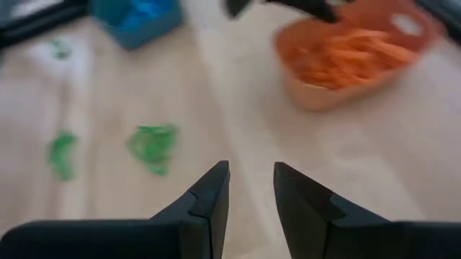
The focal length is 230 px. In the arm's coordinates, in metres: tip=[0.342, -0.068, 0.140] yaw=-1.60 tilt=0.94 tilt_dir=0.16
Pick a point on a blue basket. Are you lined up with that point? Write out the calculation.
Blue basket: at (135, 31)
Going straight down, the gripper lands at: (279, 224)
Offset right in the image ≈ -0.205 m
Offset up in the image ≈ 0.307 m
Image right, in the arm's axes = (cos(yaw), sin(yaw)) = (cos(-1.60), sin(-1.60)) = (-0.029, -1.000)
Image up, in the arm's axes = (-sin(yaw), cos(yaw)) = (1.000, -0.029)
Move = offset right × image right + offset up × image up = -0.205 × (-0.029, -1.000) + 0.307 × (1.000, -0.029) = (0.313, 0.196) m
New position = tip + move = (0.342, -0.068) + (0.313, 0.196) = (0.655, 0.128) m
Distance to move = √(0.313² + 0.196²) = 0.369 m
Lined up (within 0.02 m)? 0.369 ≥ 0.02, so no
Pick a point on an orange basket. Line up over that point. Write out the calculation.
Orange basket: at (373, 14)
Going straight down, the gripper lands at: (279, 224)
Offset right in the image ≈ 0.144 m
Offset up in the image ≈ 0.232 m
Image right, in the arm's axes = (cos(yaw), sin(yaw)) = (cos(-1.60), sin(-1.60)) = (-0.029, -1.000)
Image up, in the arm's axes = (-sin(yaw), cos(yaw)) = (1.000, -0.029)
Move = offset right × image right + offset up × image up = 0.144 × (-0.029, -1.000) + 0.232 × (1.000, -0.029) = (0.228, -0.151) m
New position = tip + move = (0.342, -0.068) + (0.228, -0.151) = (0.570, -0.219) m
Distance to move = √(0.228² + (-0.151)²) = 0.273 m
Lined up before moving (within 0.02 m)? 0.273 ≥ 0.02, so no
